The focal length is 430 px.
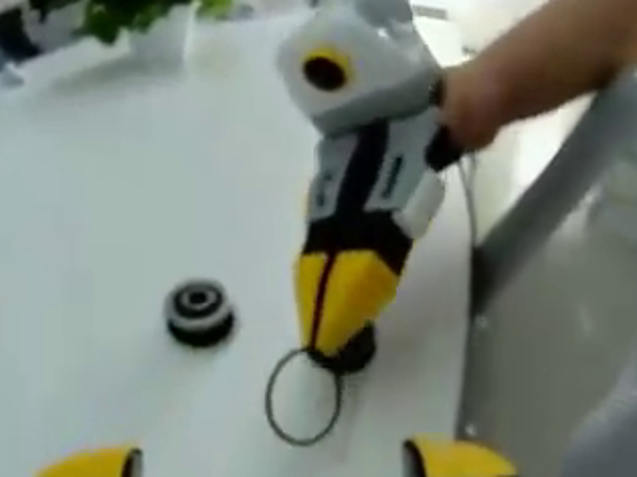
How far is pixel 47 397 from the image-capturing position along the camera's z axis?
200 millimetres

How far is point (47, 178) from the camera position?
407 millimetres

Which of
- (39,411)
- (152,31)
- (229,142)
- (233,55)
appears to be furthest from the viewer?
(233,55)

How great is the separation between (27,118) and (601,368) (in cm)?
79.2

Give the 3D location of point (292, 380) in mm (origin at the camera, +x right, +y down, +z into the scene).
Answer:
(-14, 80, 232)

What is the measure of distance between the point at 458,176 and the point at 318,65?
0.290m

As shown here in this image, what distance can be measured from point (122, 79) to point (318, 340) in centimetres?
74.3

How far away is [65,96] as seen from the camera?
0.659 metres

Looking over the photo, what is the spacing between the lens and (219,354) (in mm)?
243

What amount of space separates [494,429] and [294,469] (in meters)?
0.131

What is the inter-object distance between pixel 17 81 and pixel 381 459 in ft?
3.424

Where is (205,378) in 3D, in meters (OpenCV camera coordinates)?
(-0.063, 0.079, 0.227)

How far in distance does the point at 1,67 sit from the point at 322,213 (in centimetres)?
128.1

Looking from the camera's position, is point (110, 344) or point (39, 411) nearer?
point (39, 411)

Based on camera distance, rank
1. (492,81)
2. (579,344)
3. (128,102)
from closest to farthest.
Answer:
(579,344) → (492,81) → (128,102)

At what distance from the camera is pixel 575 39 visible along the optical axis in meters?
0.233

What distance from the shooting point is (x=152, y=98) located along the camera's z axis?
2.043 ft

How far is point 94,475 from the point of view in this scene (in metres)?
0.079

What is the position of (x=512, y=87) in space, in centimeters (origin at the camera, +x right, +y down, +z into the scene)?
(13.4, -10.2, 26.0)

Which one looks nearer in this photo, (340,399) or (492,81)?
(340,399)

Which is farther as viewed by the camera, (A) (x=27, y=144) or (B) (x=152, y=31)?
(B) (x=152, y=31)

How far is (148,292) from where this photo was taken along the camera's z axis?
0.918 ft

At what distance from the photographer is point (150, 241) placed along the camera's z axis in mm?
325
